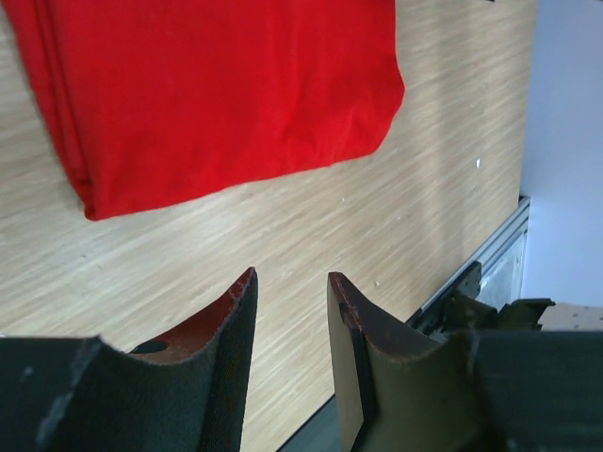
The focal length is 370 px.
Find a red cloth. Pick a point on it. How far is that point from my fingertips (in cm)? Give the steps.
Where the fingertips would meet: pixel (294, 273), depth ≈ 14.9 cm
Red cloth: pixel (172, 103), depth ≈ 21.4 cm
Ahead = object depth - fingertip depth = 21.4 - 14.9 = 6.5 cm
Right of the fingertips ≈ -7.2 cm
Down from the fingertips ≈ -9.1 cm
Distance = √(ahead² + right² + down²) = √(6.5² + (-7.2)² + (-9.1)²) = 13.3 cm
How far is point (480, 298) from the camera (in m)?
0.650
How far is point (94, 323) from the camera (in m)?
0.228
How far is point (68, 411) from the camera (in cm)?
3.0
